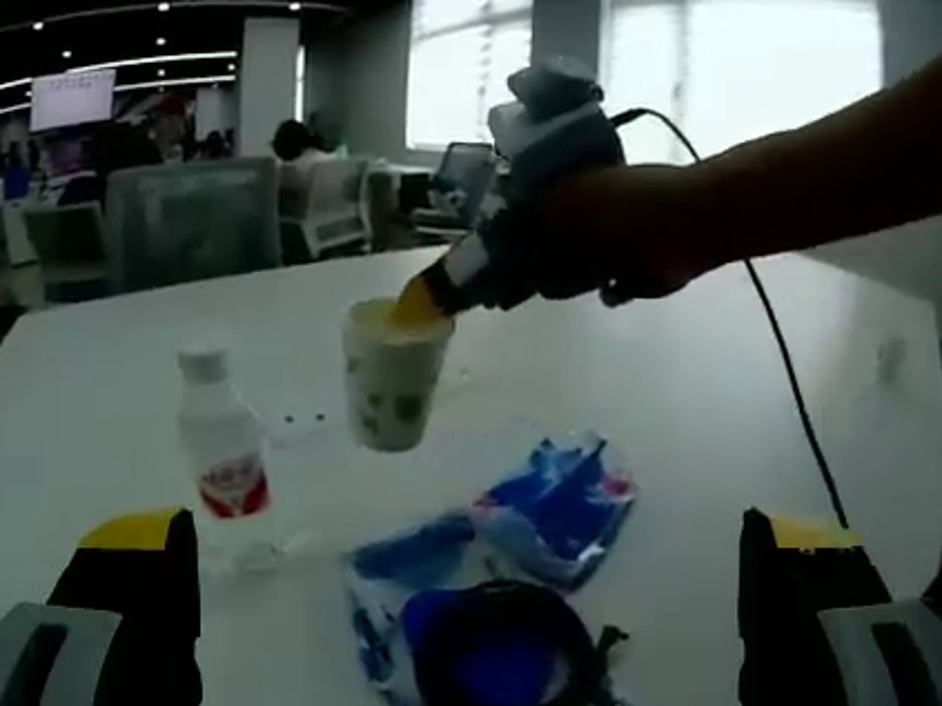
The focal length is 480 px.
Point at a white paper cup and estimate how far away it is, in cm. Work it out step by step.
Location: (390, 364)
Endpoints: (346, 363), (434, 389)
Size in the image = √((434 − 346)² + (389 − 363)²) = 92 px
Actual size ≈ 5.4 cm
Depth = focal length × actual size / size in the image = 480 × 5.4 / 92 = 28.2 cm
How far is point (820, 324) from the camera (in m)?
0.707
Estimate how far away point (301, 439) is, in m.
0.425
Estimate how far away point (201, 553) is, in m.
0.280
